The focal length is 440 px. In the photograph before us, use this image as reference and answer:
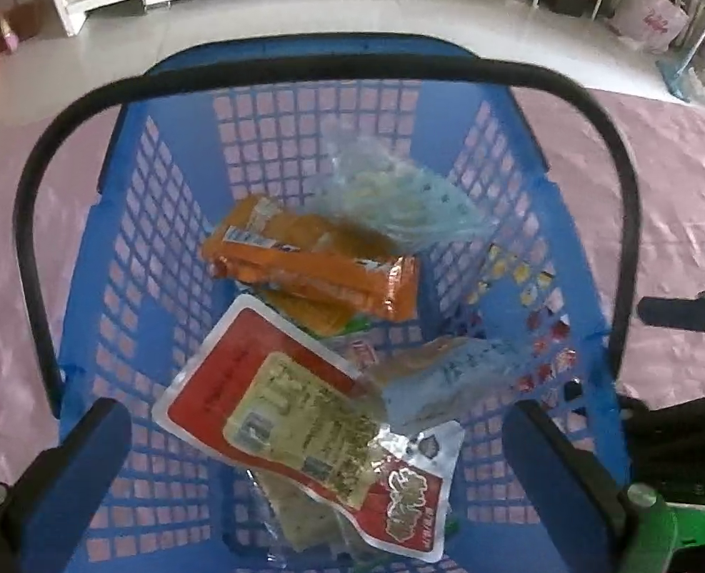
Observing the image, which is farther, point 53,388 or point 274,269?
point 274,269

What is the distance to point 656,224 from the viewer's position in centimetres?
30.0

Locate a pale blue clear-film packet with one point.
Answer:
[399, 201]

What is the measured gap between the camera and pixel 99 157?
29.6 centimetres

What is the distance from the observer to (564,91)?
0.096m

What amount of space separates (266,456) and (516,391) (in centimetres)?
10.4

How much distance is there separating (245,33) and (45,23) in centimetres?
87.5

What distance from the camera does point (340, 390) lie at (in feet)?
0.642

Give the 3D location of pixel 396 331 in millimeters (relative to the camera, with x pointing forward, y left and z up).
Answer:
(246, -25, -25)

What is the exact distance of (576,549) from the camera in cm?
6.8

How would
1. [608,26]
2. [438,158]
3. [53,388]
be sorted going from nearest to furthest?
1. [53,388]
2. [438,158]
3. [608,26]

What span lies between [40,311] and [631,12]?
182.9 cm

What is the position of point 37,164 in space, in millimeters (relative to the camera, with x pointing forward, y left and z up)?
(87, 79, 30)

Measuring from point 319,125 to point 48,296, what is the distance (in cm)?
20.9

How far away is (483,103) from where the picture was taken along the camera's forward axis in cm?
18.1

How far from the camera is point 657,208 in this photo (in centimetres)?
30.7

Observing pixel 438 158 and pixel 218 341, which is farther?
pixel 438 158

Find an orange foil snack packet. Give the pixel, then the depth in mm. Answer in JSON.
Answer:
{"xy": [314, 264], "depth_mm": 200}

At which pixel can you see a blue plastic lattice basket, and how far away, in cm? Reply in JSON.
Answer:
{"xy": [164, 236], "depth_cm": 18.6}

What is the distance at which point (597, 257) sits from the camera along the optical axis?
0.281 m
